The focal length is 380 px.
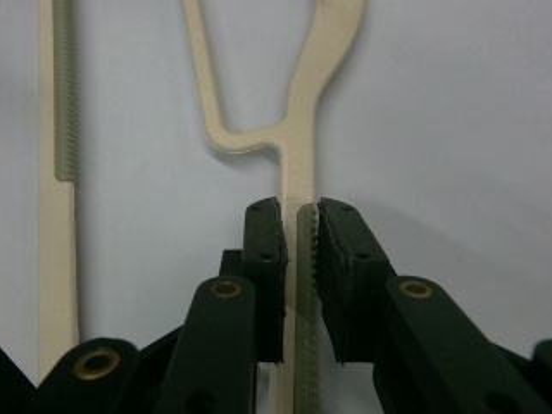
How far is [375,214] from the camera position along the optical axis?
4.55 inches

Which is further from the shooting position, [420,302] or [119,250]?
[119,250]

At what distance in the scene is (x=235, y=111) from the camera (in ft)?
0.426

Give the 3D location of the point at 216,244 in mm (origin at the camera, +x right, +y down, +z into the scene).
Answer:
(-19, 12, 116)

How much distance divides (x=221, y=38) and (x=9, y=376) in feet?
0.440

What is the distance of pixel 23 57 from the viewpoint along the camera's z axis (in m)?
0.148

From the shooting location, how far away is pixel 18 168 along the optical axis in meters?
0.133

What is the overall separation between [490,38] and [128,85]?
130mm

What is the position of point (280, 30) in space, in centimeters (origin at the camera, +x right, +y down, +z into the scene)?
(0.2, -6.6, 13.9)

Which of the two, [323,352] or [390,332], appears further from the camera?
[323,352]

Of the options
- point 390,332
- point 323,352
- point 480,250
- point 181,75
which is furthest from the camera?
point 181,75

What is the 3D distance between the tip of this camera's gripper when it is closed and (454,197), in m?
0.049

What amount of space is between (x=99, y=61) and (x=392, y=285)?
0.452 ft

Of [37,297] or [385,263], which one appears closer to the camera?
[385,263]

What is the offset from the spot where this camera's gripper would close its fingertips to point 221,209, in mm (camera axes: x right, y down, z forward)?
(-23, -6, 7)

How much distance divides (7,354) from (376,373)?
111 millimetres

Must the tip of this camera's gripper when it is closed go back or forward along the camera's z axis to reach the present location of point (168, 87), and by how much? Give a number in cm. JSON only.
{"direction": "forward", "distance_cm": 2.5}

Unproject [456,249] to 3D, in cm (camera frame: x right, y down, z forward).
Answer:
(5.2, 1.2, 11.0)

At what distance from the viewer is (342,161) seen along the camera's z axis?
122 millimetres

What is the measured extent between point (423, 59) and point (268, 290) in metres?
0.102

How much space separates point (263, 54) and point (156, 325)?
0.100 metres

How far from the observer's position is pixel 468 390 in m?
0.048

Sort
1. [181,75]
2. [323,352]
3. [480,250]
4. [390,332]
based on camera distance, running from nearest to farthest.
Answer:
[390,332], [323,352], [480,250], [181,75]

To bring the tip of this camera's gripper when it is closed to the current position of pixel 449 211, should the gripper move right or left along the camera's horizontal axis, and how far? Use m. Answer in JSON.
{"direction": "right", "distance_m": 0.046}

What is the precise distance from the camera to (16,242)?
0.124 meters

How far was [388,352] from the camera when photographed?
69mm

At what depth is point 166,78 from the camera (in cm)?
13.8
